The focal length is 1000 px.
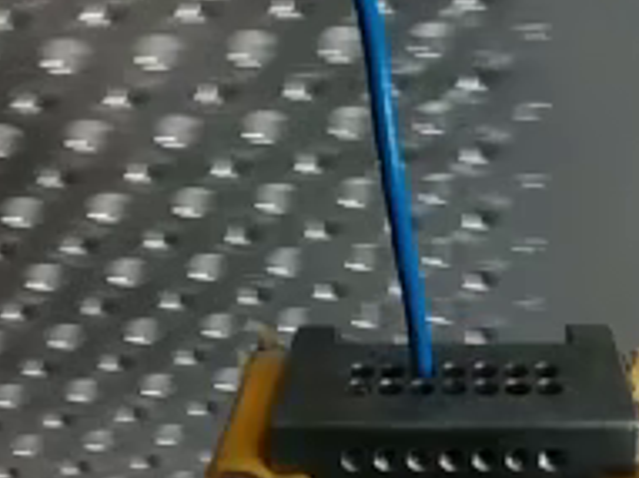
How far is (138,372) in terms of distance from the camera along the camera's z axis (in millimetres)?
284

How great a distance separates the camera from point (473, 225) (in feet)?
0.830

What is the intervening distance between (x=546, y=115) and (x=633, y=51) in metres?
0.025

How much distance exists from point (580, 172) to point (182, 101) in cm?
9.7

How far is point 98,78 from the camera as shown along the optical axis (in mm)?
231

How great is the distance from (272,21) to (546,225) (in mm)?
87

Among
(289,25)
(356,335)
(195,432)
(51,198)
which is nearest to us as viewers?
(289,25)

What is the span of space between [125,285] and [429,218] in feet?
0.262

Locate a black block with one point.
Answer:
(460, 396)

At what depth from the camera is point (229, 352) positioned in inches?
10.99

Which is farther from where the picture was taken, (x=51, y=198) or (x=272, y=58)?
(x=51, y=198)

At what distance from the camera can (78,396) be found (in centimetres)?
29.1

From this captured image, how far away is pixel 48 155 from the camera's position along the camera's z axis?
0.243 m

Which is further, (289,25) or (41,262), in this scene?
(41,262)

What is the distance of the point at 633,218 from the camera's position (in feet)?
0.825

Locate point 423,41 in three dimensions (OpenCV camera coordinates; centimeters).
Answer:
(2.3, -4.4, 22.4)

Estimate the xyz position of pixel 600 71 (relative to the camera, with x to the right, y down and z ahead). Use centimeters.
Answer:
(6.5, -3.9, 22.8)

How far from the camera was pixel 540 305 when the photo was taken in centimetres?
26.8
